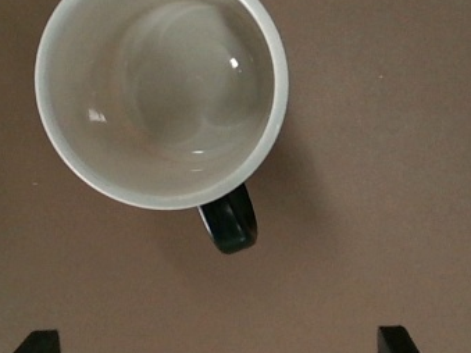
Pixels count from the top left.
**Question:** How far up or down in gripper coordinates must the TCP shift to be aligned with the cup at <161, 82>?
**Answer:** up by 3.0 inches

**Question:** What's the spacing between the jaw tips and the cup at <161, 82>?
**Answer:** approximately 6.2 inches

